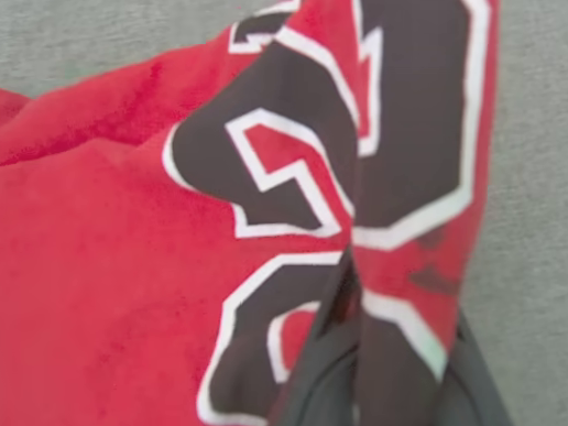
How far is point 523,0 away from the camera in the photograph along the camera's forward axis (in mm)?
188

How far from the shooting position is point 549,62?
180mm

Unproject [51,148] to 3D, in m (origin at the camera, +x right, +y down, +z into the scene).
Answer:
(-0.066, -0.019, 0.170)

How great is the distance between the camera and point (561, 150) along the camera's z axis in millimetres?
172

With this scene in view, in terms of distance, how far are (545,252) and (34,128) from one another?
161 millimetres

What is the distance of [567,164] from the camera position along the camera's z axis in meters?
0.17

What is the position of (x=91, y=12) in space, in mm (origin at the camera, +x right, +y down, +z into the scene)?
(-69, -73, 212)

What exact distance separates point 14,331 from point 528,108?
17.2 centimetres

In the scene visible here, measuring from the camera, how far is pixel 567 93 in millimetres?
176

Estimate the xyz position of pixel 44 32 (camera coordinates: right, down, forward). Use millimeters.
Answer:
(-85, -66, 213)

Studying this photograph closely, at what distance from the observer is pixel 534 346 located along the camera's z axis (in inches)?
6.28

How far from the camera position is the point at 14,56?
21.2cm

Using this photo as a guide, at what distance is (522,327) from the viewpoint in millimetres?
161

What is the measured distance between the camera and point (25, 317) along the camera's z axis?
6.27 inches
